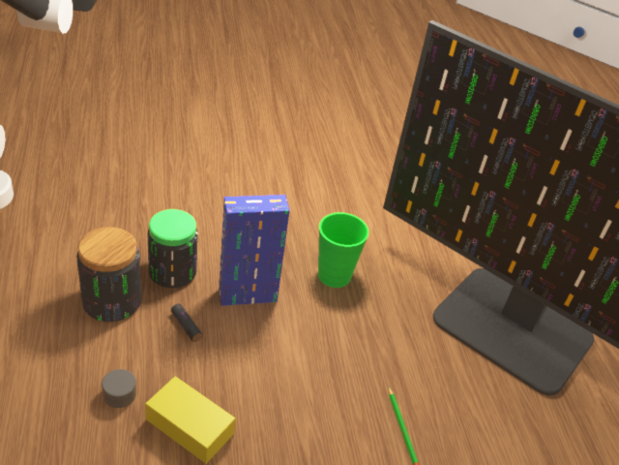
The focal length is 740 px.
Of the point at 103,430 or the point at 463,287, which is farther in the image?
the point at 463,287

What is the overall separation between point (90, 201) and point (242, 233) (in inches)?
14.53

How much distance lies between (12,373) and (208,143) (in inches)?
23.71

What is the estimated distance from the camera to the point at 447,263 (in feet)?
4.177

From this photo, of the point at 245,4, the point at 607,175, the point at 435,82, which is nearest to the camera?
the point at 607,175

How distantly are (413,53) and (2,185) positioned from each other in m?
1.023

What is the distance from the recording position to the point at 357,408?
1.032 metres

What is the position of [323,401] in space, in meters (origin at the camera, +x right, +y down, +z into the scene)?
(0.019, 0.235, 1.033)

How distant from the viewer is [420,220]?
1.188m

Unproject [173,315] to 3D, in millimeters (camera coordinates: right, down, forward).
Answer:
(-202, 123, 1106)

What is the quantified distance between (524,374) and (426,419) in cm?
17.8

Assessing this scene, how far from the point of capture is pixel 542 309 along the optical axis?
112.9 centimetres

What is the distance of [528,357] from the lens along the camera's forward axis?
112.5cm

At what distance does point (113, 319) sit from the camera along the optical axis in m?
1.081

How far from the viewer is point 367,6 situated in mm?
1975

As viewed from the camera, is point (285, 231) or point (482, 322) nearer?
point (285, 231)

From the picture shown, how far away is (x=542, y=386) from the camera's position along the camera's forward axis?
108.8 centimetres
